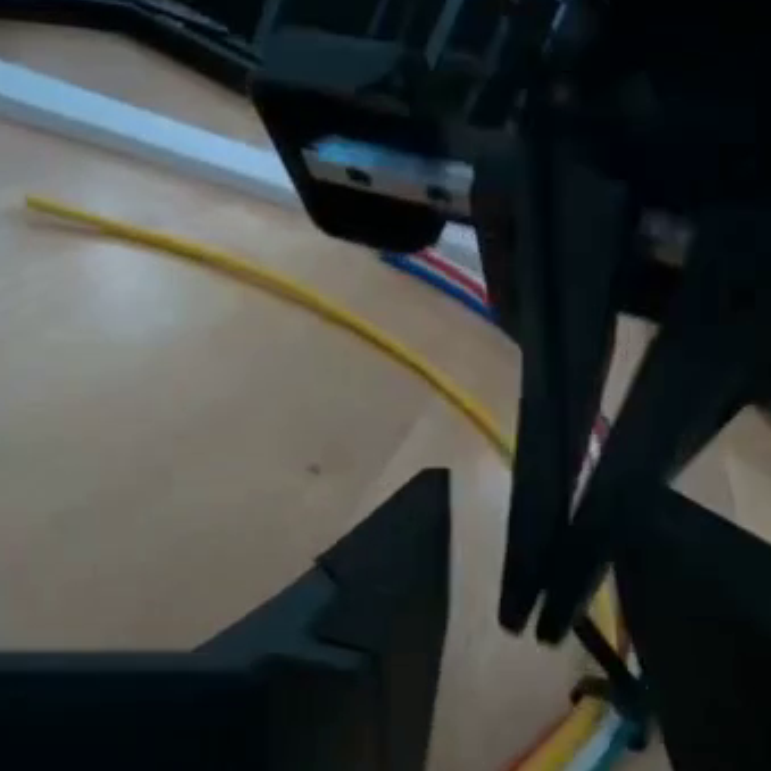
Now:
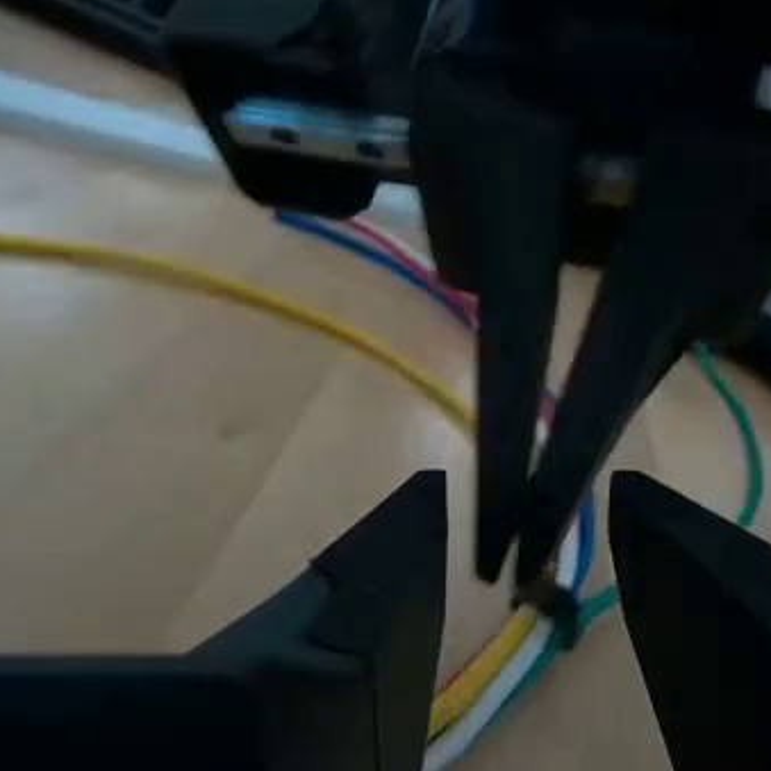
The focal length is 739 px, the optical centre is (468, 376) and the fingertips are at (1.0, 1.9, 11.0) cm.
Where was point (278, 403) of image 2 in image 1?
[364, 442]
